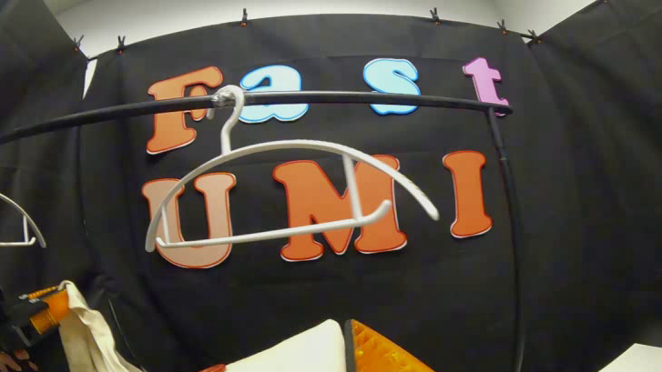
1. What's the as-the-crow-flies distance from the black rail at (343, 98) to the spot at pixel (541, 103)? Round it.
1.21 m.
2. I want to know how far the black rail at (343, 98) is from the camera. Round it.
0.37 m.
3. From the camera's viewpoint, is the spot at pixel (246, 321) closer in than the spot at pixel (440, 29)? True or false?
True.
